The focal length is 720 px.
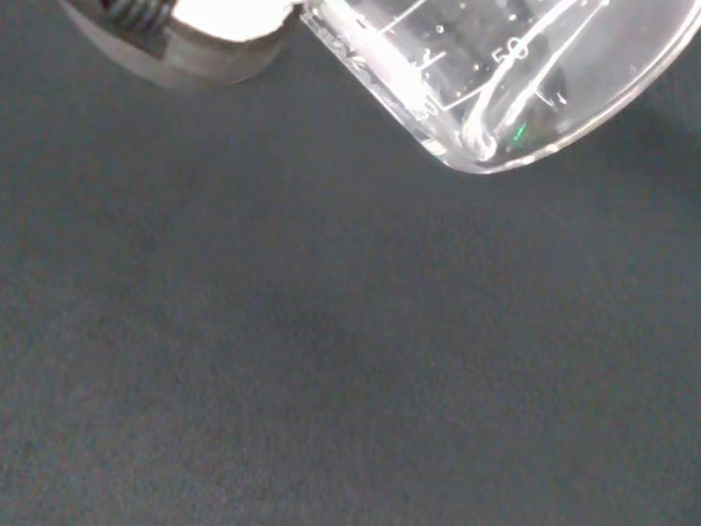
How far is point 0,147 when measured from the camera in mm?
241

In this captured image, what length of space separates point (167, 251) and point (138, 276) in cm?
1.3

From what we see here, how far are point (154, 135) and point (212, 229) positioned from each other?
3.8 cm

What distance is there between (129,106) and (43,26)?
0.039m

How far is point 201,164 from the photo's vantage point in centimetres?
25.2

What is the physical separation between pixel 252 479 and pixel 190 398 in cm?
3.4

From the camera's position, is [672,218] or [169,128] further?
[672,218]

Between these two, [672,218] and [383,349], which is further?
[672,218]

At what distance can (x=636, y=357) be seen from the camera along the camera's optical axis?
0.274 meters

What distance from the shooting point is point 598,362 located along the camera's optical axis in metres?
0.271

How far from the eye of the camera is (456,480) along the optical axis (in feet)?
0.843

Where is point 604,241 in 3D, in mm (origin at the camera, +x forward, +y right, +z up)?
(276, 96, 8)

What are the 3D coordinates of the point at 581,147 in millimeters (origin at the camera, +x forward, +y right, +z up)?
(278, 88, 44)

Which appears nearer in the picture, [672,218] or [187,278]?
[187,278]

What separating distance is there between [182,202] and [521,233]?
0.124m

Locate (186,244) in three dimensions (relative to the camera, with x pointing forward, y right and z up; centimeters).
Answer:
(24.8, -5.7, 0.7)

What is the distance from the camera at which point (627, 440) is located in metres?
0.270

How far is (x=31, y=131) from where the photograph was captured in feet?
0.798

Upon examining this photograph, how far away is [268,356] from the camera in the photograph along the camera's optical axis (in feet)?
0.819

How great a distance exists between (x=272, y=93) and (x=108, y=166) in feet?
0.205

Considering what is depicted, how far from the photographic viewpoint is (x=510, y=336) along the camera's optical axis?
26.6 cm
